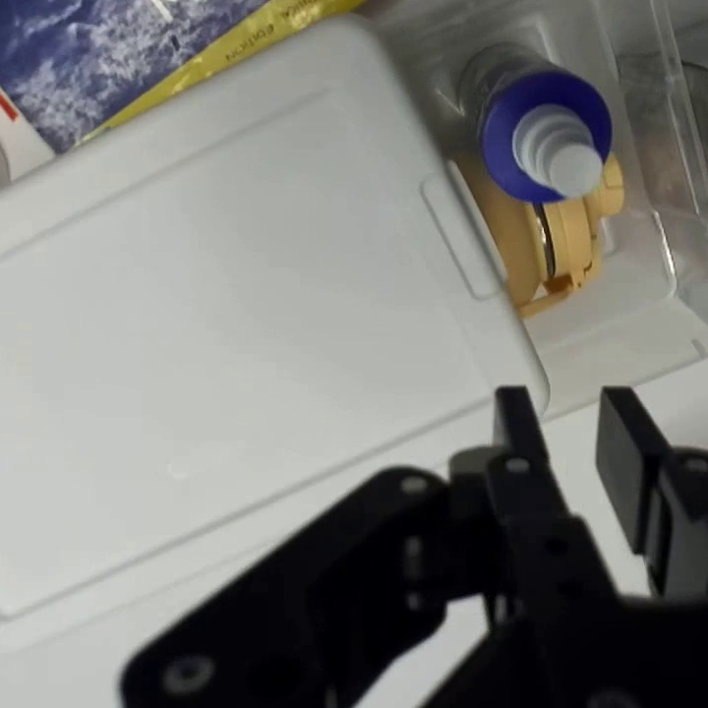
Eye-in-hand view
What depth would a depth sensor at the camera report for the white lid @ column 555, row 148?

24 centimetres

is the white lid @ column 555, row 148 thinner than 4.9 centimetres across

Yes

